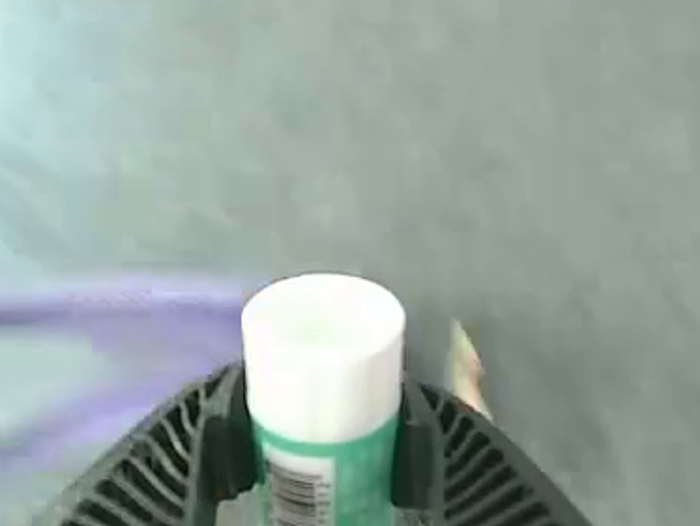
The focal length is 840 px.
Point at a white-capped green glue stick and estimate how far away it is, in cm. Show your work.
Position in the image: (319, 459)
Endpoints: (259, 492), (392, 492)
Span in the image = 392 - 259 = 133 px
Real span ≈ 1.9 cm
Distance from the camera = focal length * real span / span in the image = 840 * 1.9 / 133 = 12.0 cm
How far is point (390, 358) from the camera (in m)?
0.11
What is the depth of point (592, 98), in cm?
42.1
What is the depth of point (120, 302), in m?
0.41
